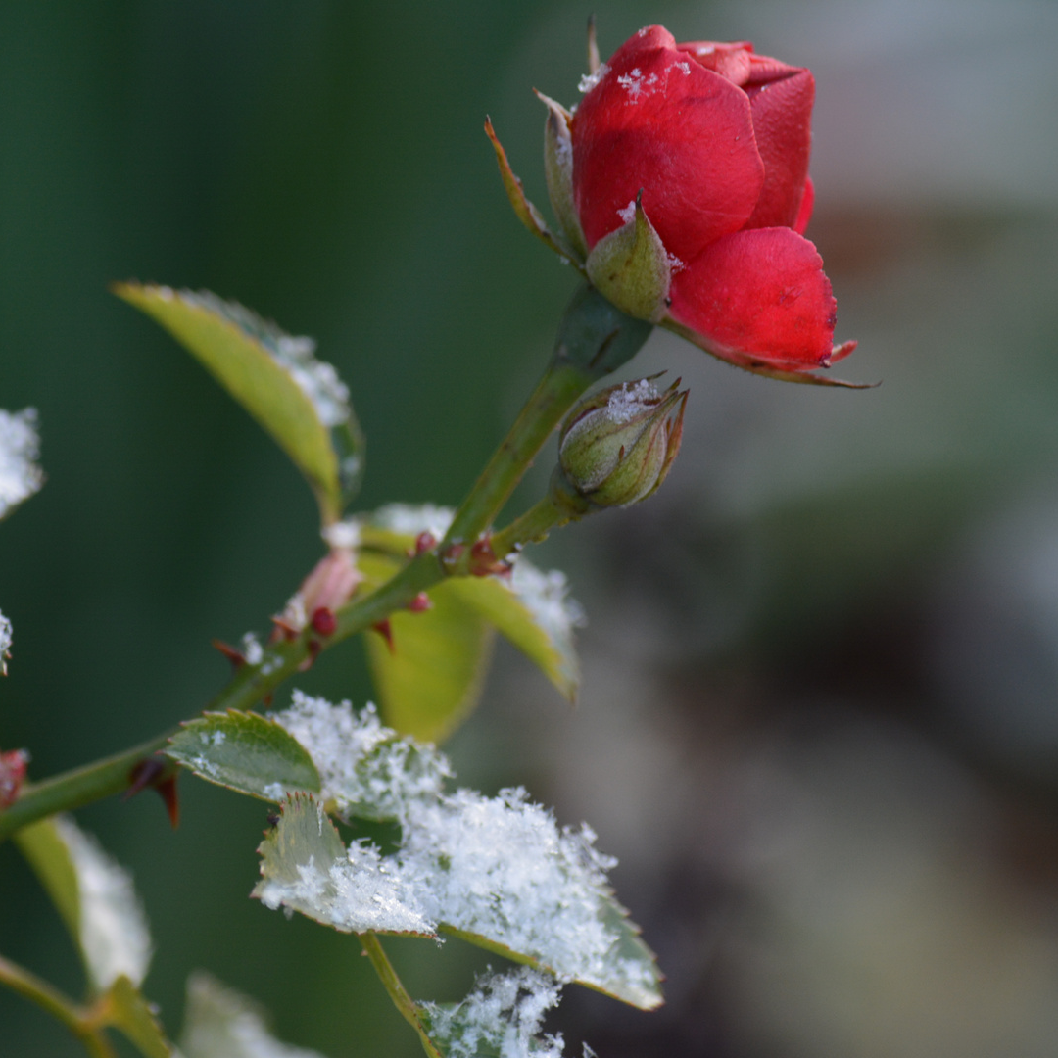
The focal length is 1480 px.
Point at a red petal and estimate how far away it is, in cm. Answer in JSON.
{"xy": [665, 148], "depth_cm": 9.2}
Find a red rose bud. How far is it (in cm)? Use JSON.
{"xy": [704, 200], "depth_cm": 9.3}
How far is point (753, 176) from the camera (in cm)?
9.2
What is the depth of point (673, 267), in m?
0.096
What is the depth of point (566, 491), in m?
0.096
